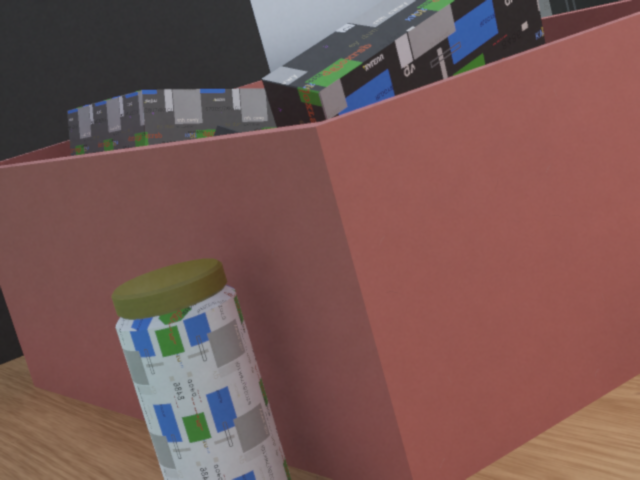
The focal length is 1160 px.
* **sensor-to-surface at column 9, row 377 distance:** 1206 mm
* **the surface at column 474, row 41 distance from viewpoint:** 829 mm
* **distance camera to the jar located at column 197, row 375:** 654 mm
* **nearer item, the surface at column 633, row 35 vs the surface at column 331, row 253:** the surface at column 331, row 253
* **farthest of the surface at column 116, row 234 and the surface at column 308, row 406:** the surface at column 116, row 234
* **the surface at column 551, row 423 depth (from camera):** 702 mm
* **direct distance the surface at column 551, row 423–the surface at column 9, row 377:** 686 mm
